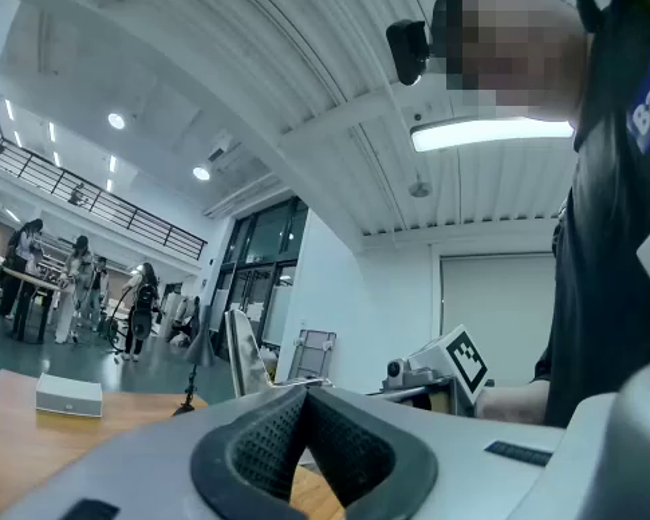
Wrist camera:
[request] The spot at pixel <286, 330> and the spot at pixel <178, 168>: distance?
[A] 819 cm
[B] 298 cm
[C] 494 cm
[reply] C
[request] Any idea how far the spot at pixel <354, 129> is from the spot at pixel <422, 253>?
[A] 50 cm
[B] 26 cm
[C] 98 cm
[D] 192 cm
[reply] D
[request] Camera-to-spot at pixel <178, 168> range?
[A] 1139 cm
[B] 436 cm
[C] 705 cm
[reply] B
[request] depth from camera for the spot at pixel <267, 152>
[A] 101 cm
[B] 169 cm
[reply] B
